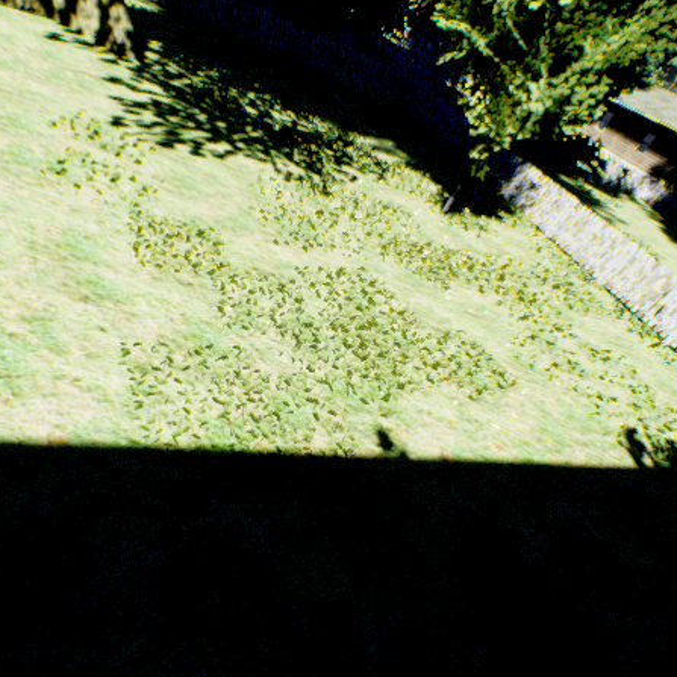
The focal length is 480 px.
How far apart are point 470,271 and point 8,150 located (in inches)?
333

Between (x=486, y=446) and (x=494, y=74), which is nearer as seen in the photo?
(x=486, y=446)

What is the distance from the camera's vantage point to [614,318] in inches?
479

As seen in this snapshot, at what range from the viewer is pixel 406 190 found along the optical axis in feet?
43.2

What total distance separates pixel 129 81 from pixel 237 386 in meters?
9.50

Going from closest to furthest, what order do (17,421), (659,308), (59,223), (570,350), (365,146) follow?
(17,421), (59,223), (570,350), (659,308), (365,146)

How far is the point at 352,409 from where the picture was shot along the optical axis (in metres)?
5.54

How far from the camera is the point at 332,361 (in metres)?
6.06

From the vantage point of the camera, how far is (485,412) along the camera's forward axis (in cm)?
666

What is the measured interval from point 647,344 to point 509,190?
7.65 meters

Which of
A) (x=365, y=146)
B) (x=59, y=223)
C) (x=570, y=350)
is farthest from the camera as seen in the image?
(x=365, y=146)

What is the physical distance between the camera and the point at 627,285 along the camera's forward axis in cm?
1313

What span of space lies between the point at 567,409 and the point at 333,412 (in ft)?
14.1

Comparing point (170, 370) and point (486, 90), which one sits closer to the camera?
point (170, 370)

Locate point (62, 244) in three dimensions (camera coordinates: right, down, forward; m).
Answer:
(-3.27, -1.11, 5.53)

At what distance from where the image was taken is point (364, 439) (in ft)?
17.2

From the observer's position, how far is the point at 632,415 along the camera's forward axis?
27.9ft

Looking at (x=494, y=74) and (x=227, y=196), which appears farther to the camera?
(x=494, y=74)

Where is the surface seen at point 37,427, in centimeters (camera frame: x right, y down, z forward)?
(-242, 72, 370)

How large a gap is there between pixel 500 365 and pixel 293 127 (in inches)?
392

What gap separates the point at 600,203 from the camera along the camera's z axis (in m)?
26.0

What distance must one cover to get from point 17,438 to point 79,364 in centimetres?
95

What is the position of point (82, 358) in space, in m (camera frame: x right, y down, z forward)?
(-2.43, 0.19, 4.42)
